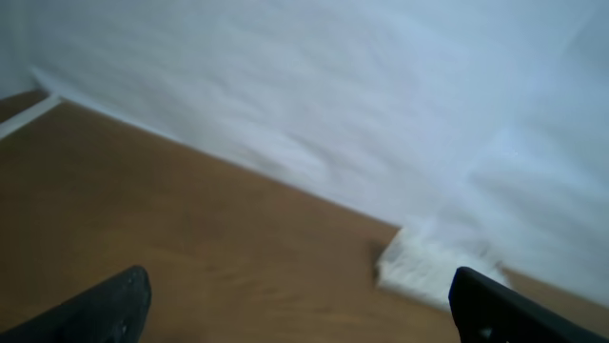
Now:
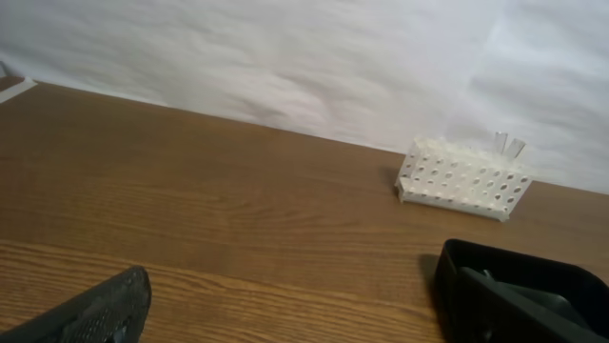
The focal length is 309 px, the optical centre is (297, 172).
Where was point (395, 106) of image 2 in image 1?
[393, 182]
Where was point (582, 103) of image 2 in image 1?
[571, 214]
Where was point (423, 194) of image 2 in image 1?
[399, 285]
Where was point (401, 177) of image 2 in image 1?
[383, 261]
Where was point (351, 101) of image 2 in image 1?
[352, 170]
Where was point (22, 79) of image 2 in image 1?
[49, 94]
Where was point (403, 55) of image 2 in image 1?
[409, 141]
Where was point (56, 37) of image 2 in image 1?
[86, 64]
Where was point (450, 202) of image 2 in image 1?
[422, 297]
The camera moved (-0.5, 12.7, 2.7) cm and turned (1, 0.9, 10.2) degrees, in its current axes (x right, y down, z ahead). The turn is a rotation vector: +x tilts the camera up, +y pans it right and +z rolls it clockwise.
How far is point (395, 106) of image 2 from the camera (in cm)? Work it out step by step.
In image 1: (393, 182)
Lens distortion: small
Corrected for the turn = (393, 182) rotated by (-1, -0.9, -10.2) degrees = (388, 171)
Shift in y = 171 - 106 = 65 px
Pixels from centre = 171 - 172 = -1 px
Depth = (focal length × move down - pixels from centre × move ahead) / shift = (309 × 12.7 - (-1) × 2.7) / 65 = (3924.3 - (-2.7)) / 65 = 3927 / 65 = 60.4 cm
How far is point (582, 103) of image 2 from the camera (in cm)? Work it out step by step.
In image 1: (571, 214)
Lens distortion: small
Corrected for the turn = (571, 214) rotated by (-1, -0.9, -10.2) degrees = (566, 171)
Shift in y = 171 - 103 = 68 px
Pixels from centre = 171 - 172 = -1 px
Depth = (focal length × move down - pixels from centre × move ahead) / shift = (309 × 12.7 - (-1) × 2.7) / 68 = (3924.3 - (-2.7)) / 68 = 3927 / 68 = 57.8 cm
